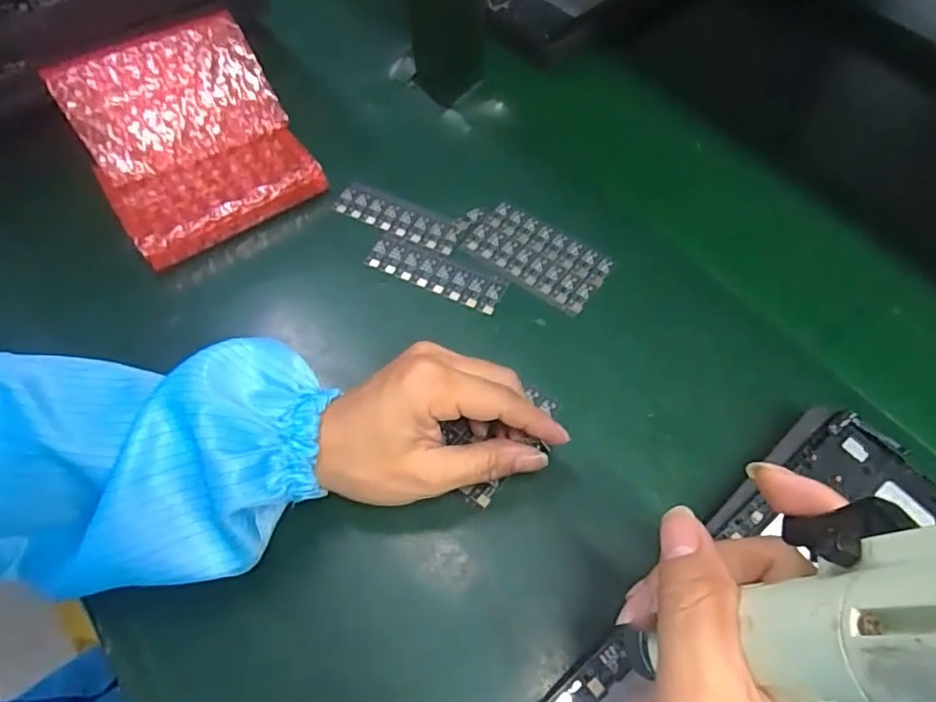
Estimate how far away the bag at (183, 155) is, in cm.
39.9
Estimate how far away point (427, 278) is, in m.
0.384
